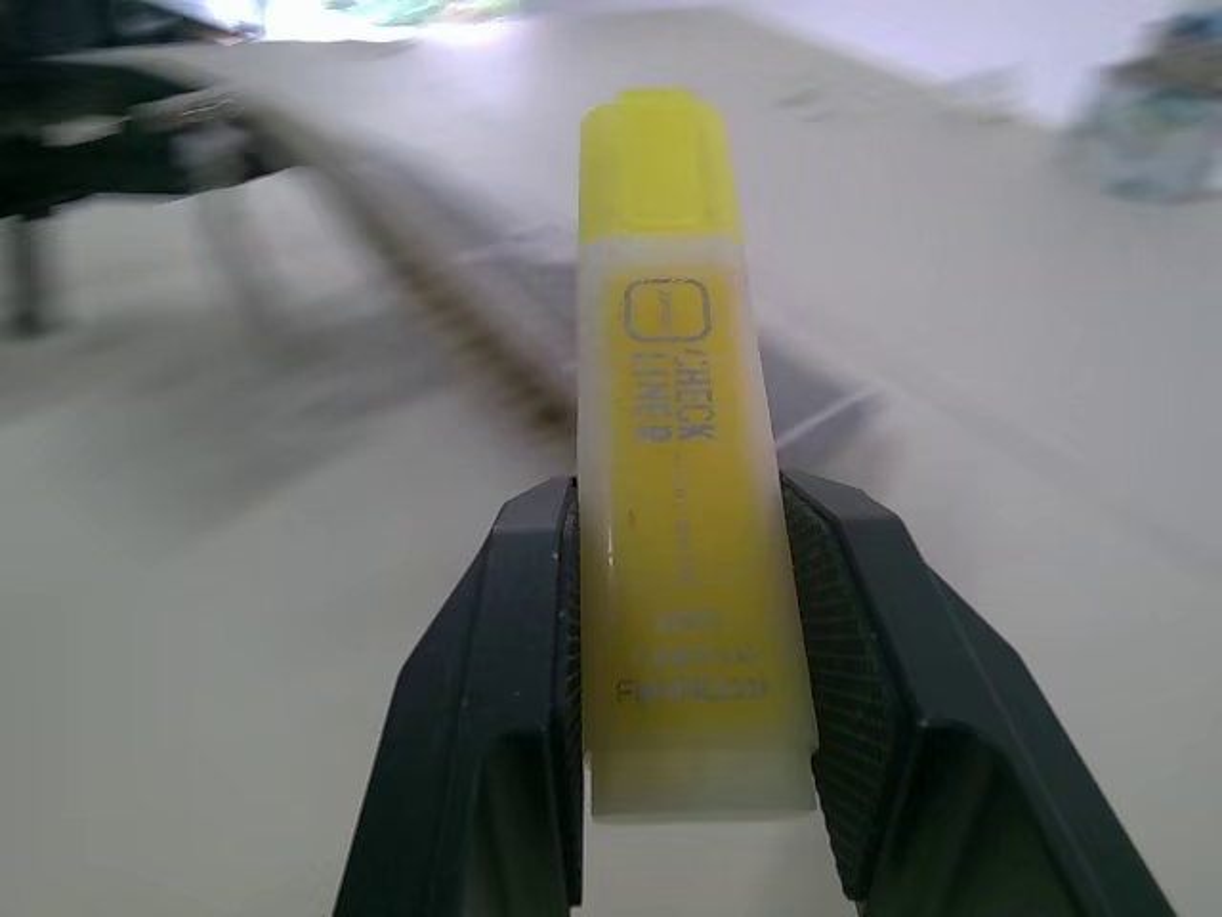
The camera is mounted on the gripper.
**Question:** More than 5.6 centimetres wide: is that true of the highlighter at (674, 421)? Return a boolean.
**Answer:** false

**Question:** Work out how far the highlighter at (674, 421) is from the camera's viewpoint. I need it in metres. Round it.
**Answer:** 0.09 metres

